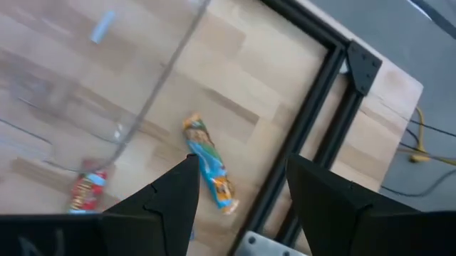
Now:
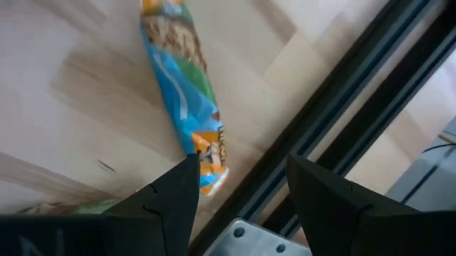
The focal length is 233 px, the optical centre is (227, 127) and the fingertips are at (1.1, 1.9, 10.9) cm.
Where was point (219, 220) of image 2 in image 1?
[239, 236]
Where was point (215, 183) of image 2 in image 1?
[231, 207]
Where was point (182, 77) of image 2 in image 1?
[204, 152]
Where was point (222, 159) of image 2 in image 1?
[231, 191]
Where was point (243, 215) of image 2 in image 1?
[252, 228]
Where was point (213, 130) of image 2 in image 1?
[223, 175]
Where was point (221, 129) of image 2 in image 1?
[227, 174]
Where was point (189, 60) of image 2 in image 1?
[205, 143]
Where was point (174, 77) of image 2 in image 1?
[200, 153]
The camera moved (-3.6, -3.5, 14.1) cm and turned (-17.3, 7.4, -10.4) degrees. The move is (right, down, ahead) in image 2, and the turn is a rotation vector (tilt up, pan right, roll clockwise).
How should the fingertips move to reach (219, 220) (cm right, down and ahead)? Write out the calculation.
Same point in image 1: (239, 236)
Lens distortion: small
Without the rotation = (239, 236) rotated by (17.3, -7.4, 10.4) degrees = (197, 157)
Parallax in y = 157 - 220 = -63 px
Pixels from centre = 157 - 127 = 30 px
Depth = (focal length * move down - pixels from centre * move ahead) / parallax = (233 * (-3.5) - 30 * 14.1) / (-63) = (-815.5 - 423) / (-63) = -1238.5 / (-63) = 19.7 cm
Right of the camera = (x - centre x) * depth / focal length = (219 - 227) * 19.7 / 233 = -0.7 cm
Down from the camera = (y - centre y) * depth / focal length = (220 - 127) * 19.7 / 233 = 7.9 cm
Offset = (right, down, depth) - fingertips = (-0.7, 7.9, 19.7) - (1.1, 1.9, 10.9) = (-1.8, 6.0, 8.8) cm
Between the fingers? no
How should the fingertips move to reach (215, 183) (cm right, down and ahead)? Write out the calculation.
Same point in image 1: (231, 207)
Lens distortion: small
Without the rotation = (231, 207) rotated by (17.3, -7.4, 10.4) degrees = (194, 131)
Parallax in y = 131 - 183 = -52 px
Pixels from centre = 131 - 127 = 4 px
Depth = (focal length * move down - pixels from centre * move ahead) / parallax = (233 * (-3.5) - 4 * 14.1) / (-52) = (-815.5 - 56.4) / (-52) = -871.9 / (-52) = 16.8 cm
Right of the camera = (x - centre x) * depth / focal length = (215 - 227) * 16.8 / 233 = -0.9 cm
Down from the camera = (y - centre y) * depth / focal length = (183 - 127) * 16.8 / 233 = 4.0 cm
Offset = (right, down, depth) - fingertips = (-0.9, 4.0, 16.8) - (1.1, 1.9, 10.9) = (-2.0, 2.1, 5.9) cm
Between the fingers? no
